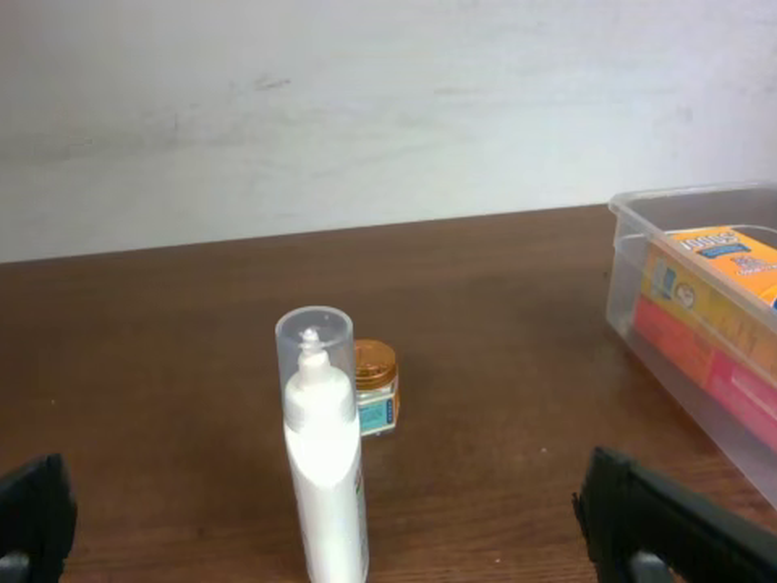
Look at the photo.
A robot reported the bottle located at (322, 438) as the more distant object compared with the jar. Was that report accurate?
no

Turning the camera which way, right or left, would succeed in moving the orange box located at (743, 258) toward the centre of the frame?
right

